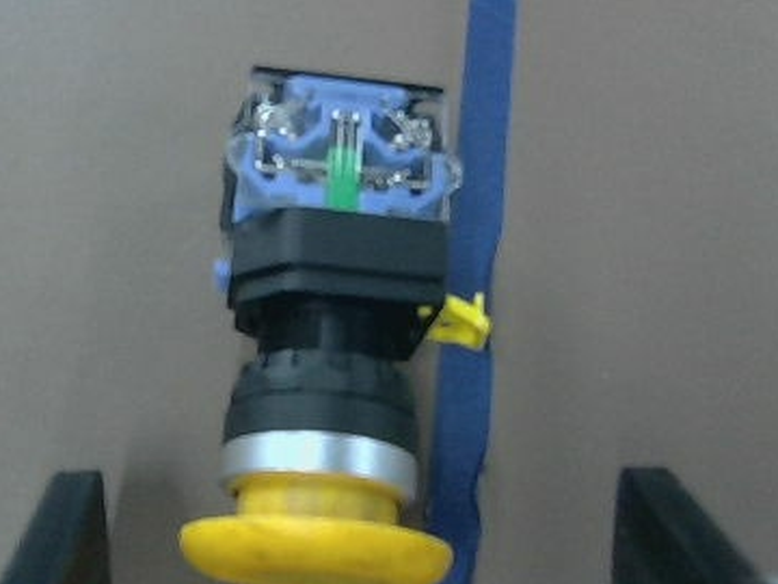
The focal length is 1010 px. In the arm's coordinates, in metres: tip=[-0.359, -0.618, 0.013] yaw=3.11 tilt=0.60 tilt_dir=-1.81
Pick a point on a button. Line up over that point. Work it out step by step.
Button: at (336, 342)
Spot straight below the gripper: (359, 516)
Gap right in the image ~ -0.007 m
Gap up in the image ~ 0.022 m
Image right, in the arm's axes = (cos(yaw), sin(yaw)) = (cos(3.11), sin(3.11)) = (-1.000, 0.032)
Image up, in the arm's axes = (-sin(yaw), cos(yaw)) = (-0.032, -1.000)
Move = gap right * image right + gap up * image up = -0.007 * (-1.000, 0.032) + 0.022 * (-0.032, -1.000) = (0.006, -0.022) m
Goal = tip + move = (-0.359, -0.618) + (0.006, -0.022) = (-0.353, -0.640) m
Distance to move = sqrt(0.006**2 + (-0.022)**2) = 0.023 m
Already lined up (within 0.02 m)? 0.023 >= 0.02, so no
